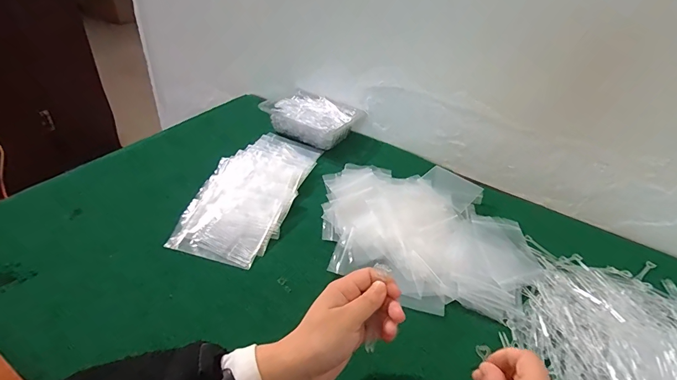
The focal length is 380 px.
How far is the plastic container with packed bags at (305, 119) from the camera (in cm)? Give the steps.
Edges: (259, 104), (348, 134)
True size ≈ 18.8 cm
Apparent size = √((348 − 259)² + (134 − 104)²) = 94 px
Depth = focal length × true size / apparent size = 380 × 18.8 / 94 = 76.0 cm
